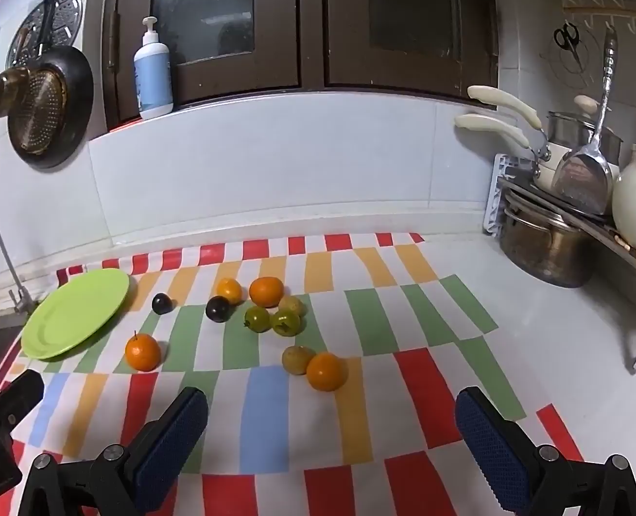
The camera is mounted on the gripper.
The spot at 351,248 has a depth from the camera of 477mm.
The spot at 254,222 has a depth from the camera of 486mm.
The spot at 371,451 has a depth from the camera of 187mm.
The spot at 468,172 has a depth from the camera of 494mm.
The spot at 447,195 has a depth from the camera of 514mm.
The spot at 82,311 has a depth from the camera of 355mm.
